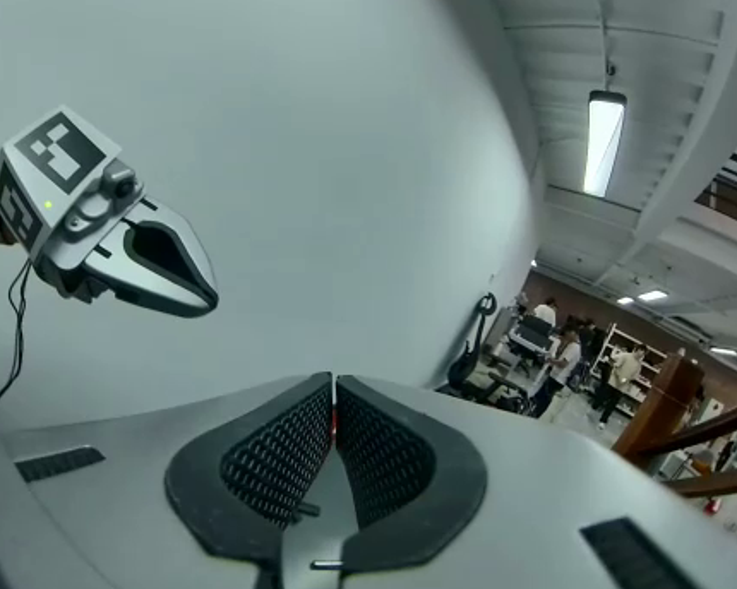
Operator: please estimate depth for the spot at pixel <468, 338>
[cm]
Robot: 251.5 cm
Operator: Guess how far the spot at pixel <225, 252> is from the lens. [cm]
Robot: 56.3 cm
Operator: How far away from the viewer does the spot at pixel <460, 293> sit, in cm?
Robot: 178.7 cm
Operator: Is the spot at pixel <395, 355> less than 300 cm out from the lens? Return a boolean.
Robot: true
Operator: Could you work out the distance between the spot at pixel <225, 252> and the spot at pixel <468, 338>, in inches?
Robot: 95.1 in
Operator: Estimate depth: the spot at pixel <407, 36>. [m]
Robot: 0.584 m
